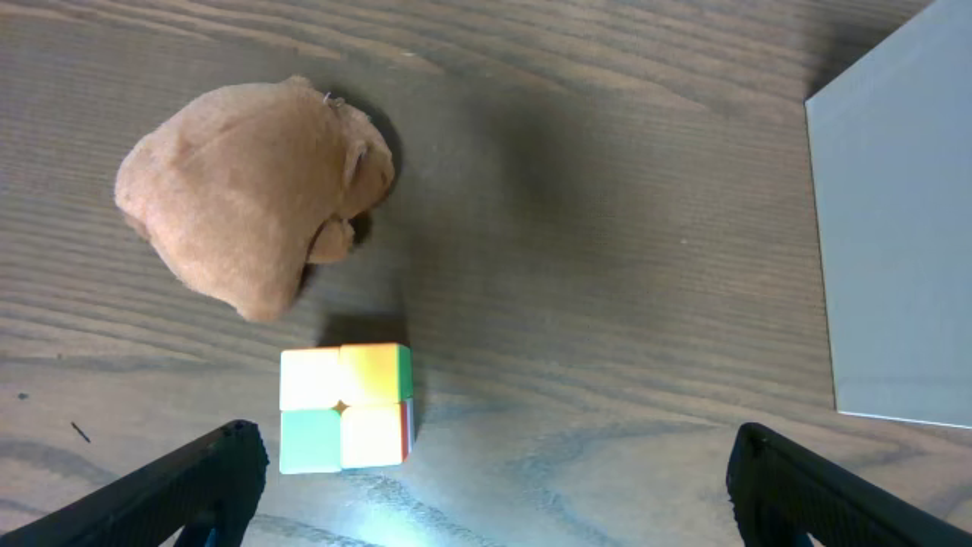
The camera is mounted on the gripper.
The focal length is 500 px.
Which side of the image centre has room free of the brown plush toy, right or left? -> right
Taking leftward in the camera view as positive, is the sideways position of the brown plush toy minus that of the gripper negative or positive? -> positive
